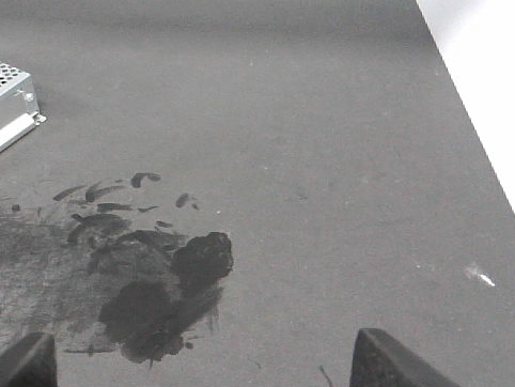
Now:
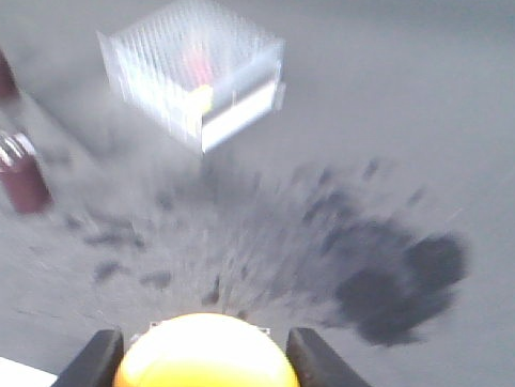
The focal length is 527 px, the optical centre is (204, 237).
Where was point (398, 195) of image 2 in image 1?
[164, 201]
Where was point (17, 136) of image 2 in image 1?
out of view
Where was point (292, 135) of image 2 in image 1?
[55, 156]
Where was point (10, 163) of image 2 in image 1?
out of view
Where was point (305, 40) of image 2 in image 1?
[69, 58]
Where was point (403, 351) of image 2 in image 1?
[170, 361]
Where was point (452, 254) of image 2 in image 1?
[218, 251]
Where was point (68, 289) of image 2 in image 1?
out of view
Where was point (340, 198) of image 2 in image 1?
[106, 214]
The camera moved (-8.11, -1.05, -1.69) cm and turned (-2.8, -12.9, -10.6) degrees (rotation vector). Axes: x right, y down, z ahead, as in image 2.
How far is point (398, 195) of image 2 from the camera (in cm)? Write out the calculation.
In image 1: (164, 201)
Lens distortion: small
Without the rotation = (164, 201) rotated by (2.8, 12.9, 10.6) degrees = (293, 179)
Disparity in x = 293 − 398 = -105 px
Pixels from centre = 293 − 204 = 89 px
Depth = (focal length × move right − pixels from centre × move ahead) ÷ disparity = (527 × (-8.11) − 89 × (-1.69)) ÷ (-105) = (-4273.97 − (-150.41)) ÷ (-105) = -4123.56 ÷ (-105) = 39.3 cm
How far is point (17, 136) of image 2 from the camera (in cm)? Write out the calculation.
In image 1: out of view, so can't triangulate
Depth ≈ 45.6 cm
